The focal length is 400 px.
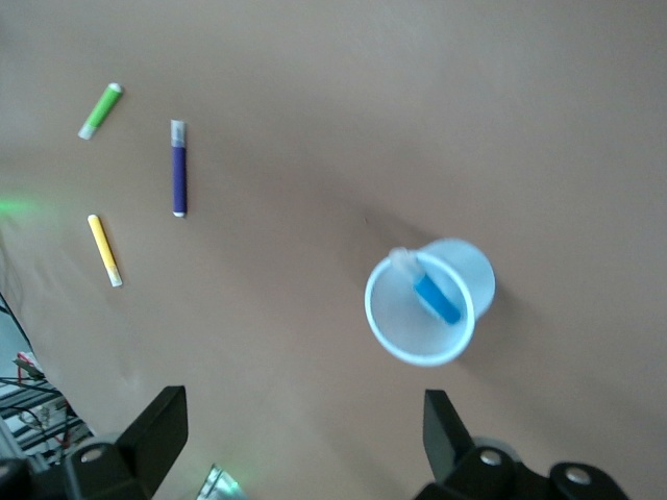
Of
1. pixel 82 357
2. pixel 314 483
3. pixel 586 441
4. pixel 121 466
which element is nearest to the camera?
pixel 121 466

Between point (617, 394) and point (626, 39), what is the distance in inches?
11.00

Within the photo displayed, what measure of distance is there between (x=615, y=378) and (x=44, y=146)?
3.123 feet

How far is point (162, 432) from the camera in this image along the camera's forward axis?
128 mm

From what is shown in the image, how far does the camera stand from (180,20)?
1.719 feet

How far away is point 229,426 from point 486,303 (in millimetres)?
447

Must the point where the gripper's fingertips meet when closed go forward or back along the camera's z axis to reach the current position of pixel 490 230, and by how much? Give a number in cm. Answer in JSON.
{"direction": "forward", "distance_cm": 20.2}

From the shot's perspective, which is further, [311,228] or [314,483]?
[314,483]

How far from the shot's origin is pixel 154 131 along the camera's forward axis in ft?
1.928

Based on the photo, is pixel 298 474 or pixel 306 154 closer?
pixel 306 154

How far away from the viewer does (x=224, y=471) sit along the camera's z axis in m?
0.637

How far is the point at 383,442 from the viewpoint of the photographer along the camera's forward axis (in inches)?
18.43

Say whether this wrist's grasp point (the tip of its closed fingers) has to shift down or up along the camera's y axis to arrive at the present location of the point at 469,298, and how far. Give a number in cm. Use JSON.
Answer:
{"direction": "up", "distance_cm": 2.6}

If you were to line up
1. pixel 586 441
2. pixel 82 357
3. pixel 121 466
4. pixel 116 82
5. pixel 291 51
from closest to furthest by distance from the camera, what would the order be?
pixel 121 466 < pixel 586 441 < pixel 291 51 < pixel 116 82 < pixel 82 357

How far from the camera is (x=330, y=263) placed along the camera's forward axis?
1.522 ft

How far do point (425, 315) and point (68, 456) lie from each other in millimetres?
332

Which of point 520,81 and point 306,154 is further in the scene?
point 306,154

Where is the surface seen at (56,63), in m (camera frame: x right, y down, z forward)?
(-0.483, -0.327, 0.692)

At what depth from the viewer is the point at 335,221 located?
1.479ft

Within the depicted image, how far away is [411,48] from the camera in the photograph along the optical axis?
14.77 inches

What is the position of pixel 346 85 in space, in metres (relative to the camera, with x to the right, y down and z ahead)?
(0.011, -0.172, 0.416)

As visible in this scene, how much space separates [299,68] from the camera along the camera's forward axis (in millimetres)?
442

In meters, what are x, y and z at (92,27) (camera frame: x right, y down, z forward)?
(-0.381, -0.351, 0.625)

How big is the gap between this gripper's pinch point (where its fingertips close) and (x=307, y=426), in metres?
0.401

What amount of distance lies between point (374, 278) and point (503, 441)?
0.221m

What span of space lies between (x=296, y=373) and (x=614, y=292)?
361mm

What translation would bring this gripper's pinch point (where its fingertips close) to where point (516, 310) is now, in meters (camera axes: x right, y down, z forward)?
(0.175, -0.006, 0.202)
